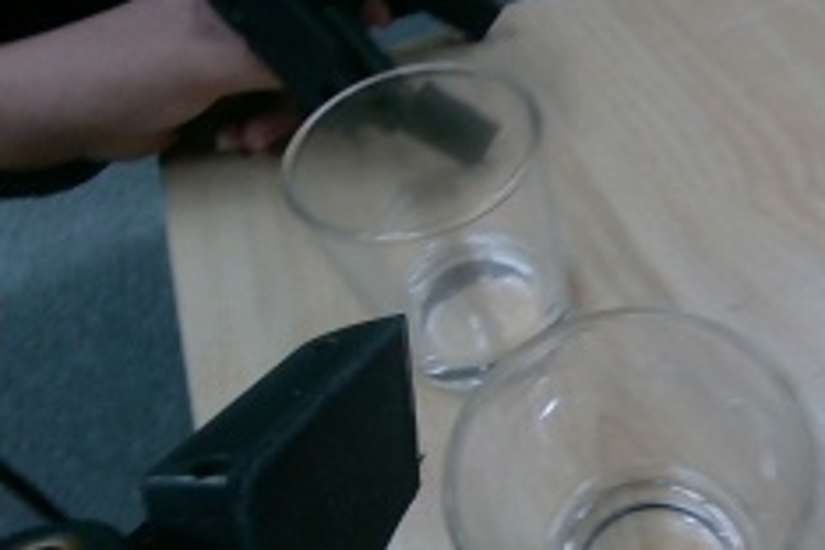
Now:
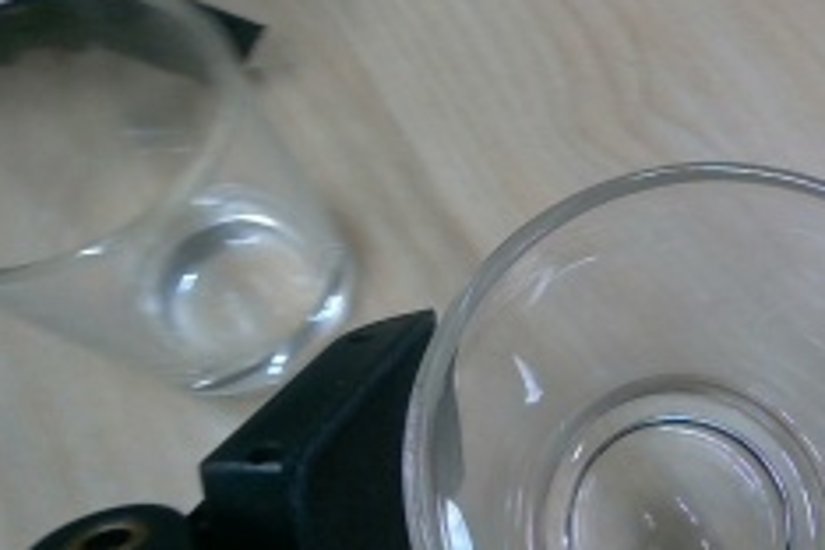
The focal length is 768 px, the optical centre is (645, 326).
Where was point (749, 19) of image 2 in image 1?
out of view
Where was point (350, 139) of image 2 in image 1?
[569, 210]
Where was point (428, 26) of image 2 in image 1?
[630, 132]
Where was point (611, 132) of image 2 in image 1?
[781, 209]
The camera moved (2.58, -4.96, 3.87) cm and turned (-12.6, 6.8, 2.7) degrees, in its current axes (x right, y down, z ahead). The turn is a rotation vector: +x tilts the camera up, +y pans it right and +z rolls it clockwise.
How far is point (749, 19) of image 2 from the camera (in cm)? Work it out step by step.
Same point in image 1: out of view, so can't triangulate
Estimated depth ≈ 26.7 cm
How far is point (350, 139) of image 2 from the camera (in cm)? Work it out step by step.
Same point in image 1: (569, 210)
Lens distortion: small
Without the rotation = (569, 210) rotated by (12.6, -6.8, -2.7) degrees = (457, 30)
Parallax in y = 30 - 139 = -109 px
Pixels from centre = 30 - 326 = -296 px
Depth = (focal length * move down - pixels from centre * move ahead) / parallax = (768 * (-4.96) - (-296) * 3.87) / (-109) = (-3809.28 - (-1145.52)) / (-109) = -2663.76 / (-109) = 24.4 cm
